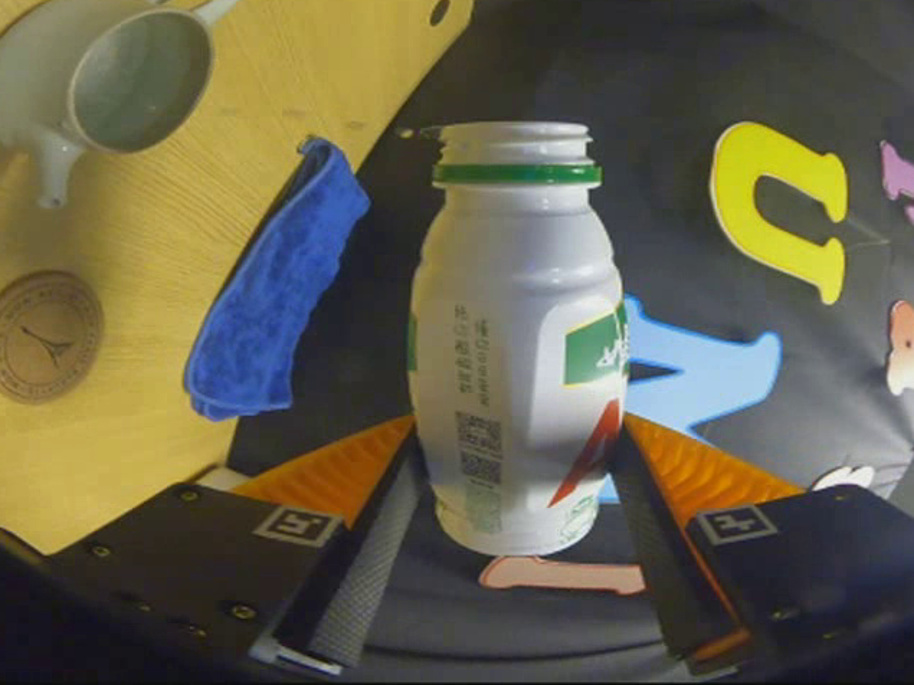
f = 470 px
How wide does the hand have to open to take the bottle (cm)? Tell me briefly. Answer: The bottle measures 5.1 cm across.
